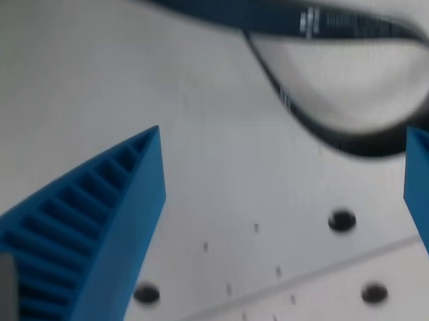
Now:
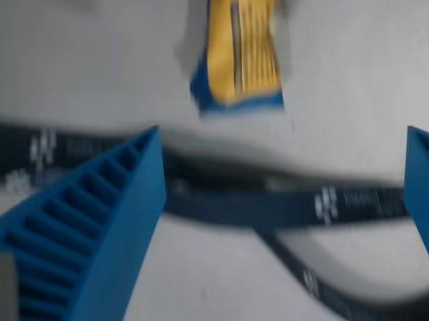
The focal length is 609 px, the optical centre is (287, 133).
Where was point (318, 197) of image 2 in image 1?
[303, 14]
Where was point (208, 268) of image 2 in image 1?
[195, 75]
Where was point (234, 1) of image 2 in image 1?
out of view
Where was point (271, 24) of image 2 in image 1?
out of view
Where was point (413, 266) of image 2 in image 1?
[377, 101]
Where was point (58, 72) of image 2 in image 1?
out of view
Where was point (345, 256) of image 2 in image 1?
[319, 83]
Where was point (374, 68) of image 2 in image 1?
out of view
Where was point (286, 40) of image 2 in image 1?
out of view
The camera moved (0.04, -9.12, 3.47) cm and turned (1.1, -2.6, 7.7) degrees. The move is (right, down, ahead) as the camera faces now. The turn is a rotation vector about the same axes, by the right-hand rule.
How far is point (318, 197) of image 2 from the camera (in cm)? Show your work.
Match in image 1: (303, 14)
Lens distortion: small
Corrected for the turn = (303, 14) rotated by (-1.1, 2.6, -7.7) degrees = (315, 23)
Disparity in y = 23 - 197 = -174 px
Pixels from centre = 23 - 133 = -110 px
Depth = (focal length * move down - pixels from centre * move ahead) / disparity = (609 * (-9.12) - (-110) * 3.47) / (-174) = (-5554.08 - (-381.7)) / (-174) = -5172.38 / (-174) = 29.7 cm
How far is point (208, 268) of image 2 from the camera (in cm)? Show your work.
Match in image 1: (195, 75)
Lens distortion: small
Corrected for the turn = (195, 75) rotated by (-1.1, 2.6, -7.7) degrees = (217, 98)
Disparity in y = 98 - 268 = -170 px
Pixels from centre = 98 - 133 = -35 px
Depth = (focal length * move down - pixels from centre * move ahead) / disparity = (609 * (-9.12) - (-35) * 3.47) / (-170) = (-5554.08 - (-121.45)) / (-170) = -5432.63 / (-170) = 32.0 cm
